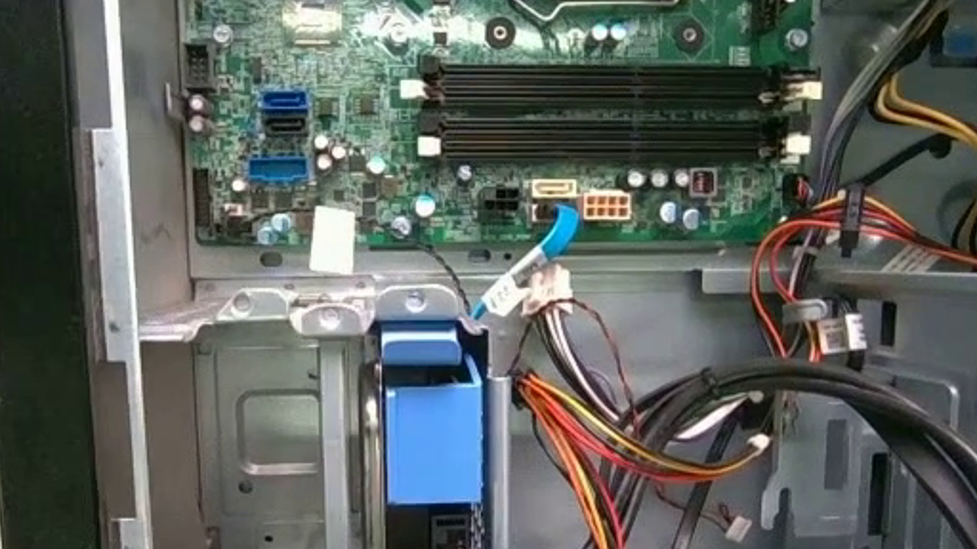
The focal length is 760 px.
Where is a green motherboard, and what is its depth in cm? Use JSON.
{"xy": [439, 61], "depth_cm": 29.1}
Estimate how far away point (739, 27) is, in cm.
29.8
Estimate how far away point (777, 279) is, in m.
0.310
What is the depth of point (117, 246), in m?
0.146
